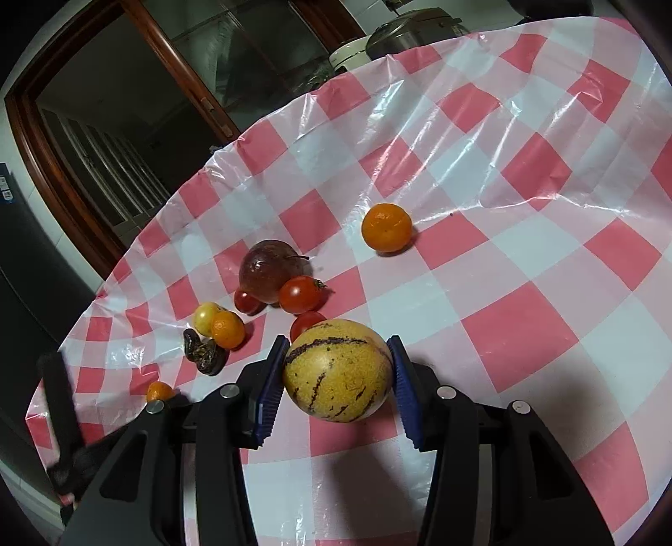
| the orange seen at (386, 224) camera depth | 21.7 centimetres |
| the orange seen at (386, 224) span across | 4.6 centimetres |
